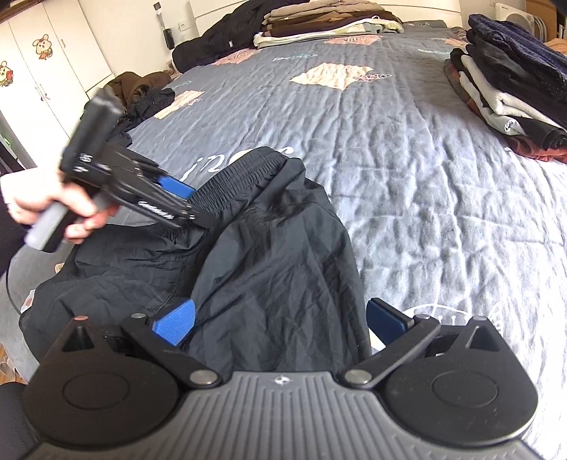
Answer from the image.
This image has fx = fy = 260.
**How far back from the lens is the dark jacket @ [220, 42], in inches?**
Around 40.4 inches.

**Less than 5 inches from the camera: is that where the grey quilt @ [425, 184] is?**
No.

**I'd like the distance from the camera to point [455, 150]. Report lengths in inches.**
Around 12.2 inches.

**Identify the one closer to the camera: point [447, 424] or point [166, 32].**
Point [447, 424].

**Give me the direct distance from point [355, 151] to the grey quilt @ [425, 184]. Report lengths in inches.**
Around 4.7 inches.

**Which one is farther, camera-wise: point [277, 345] or point [447, 207]?**
Point [447, 207].

**Is point [355, 151] further back in the scene than point [358, 411]?**
Yes.

